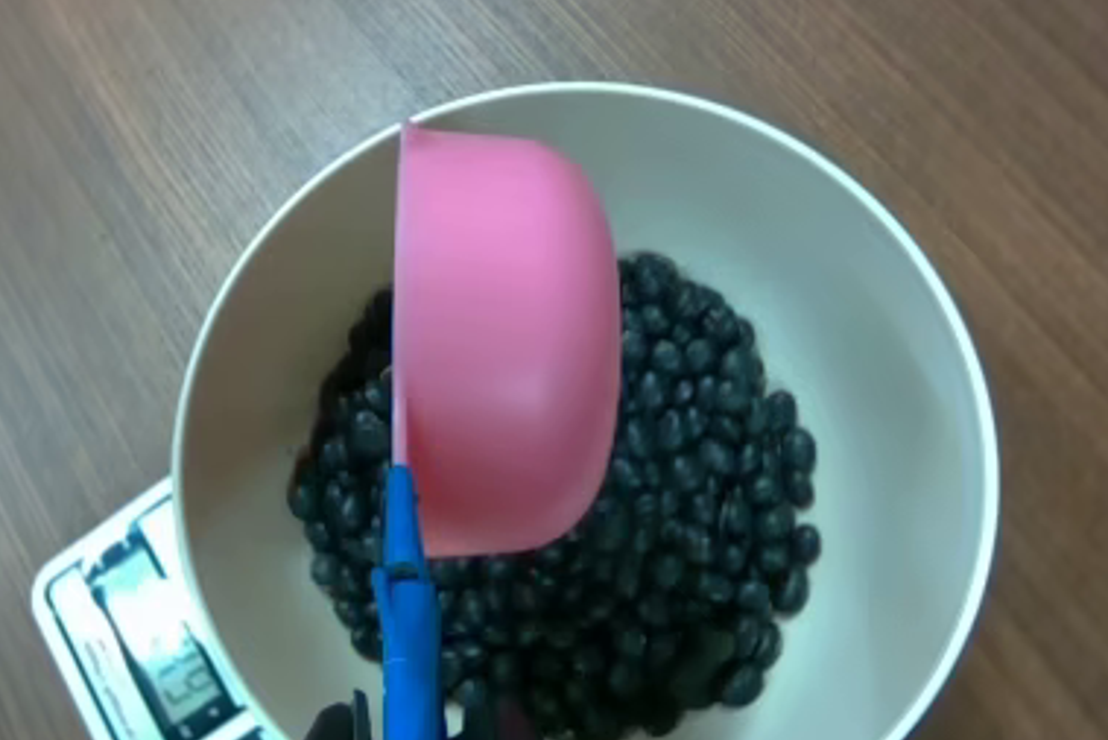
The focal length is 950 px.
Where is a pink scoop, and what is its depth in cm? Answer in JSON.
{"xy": [510, 326], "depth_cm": 13.3}
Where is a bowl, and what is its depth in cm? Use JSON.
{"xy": [723, 194], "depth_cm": 22.7}
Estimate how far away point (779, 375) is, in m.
0.245
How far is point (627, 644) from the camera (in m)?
0.226
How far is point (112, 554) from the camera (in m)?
0.289
